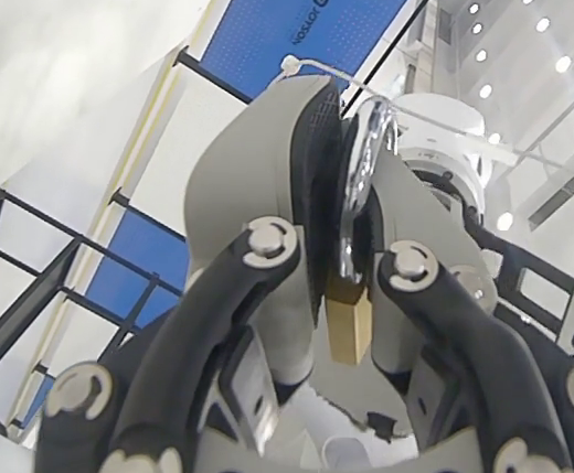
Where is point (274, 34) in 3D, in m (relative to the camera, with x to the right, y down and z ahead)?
(-0.094, -1.286, 3.270)

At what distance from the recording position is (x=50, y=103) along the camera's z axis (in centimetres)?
38.3

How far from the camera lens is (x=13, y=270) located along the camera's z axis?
339.8 cm

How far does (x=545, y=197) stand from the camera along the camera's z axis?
31.369ft

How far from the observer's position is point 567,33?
387.85 inches

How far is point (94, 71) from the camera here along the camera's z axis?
41.1 cm

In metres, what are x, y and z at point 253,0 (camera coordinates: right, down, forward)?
(-0.226, -1.463, 3.151)

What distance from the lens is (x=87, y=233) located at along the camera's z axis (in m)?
4.540

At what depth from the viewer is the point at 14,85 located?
0.307 meters

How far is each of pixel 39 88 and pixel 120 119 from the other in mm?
3300

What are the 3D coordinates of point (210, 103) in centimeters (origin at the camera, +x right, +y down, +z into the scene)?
(-57.4, -98.2, 390.0)

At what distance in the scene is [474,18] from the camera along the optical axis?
1193.5 cm

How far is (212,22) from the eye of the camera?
3.360 meters
